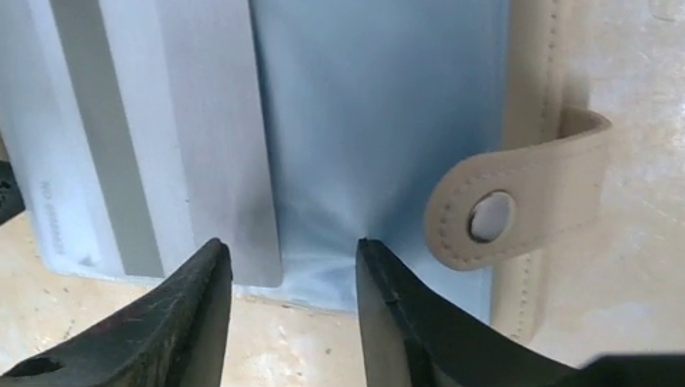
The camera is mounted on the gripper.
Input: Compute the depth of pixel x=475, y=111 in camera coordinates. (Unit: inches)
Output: 5.0
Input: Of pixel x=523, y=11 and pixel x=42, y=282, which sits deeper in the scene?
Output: pixel x=42, y=282
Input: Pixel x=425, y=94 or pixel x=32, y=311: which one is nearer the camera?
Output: pixel x=425, y=94
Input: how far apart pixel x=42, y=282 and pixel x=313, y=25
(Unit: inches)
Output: 5.5
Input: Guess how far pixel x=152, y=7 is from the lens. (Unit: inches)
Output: 5.1
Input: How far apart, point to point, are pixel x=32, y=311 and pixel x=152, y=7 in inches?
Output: 5.4
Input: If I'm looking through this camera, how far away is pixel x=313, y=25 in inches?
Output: 5.1
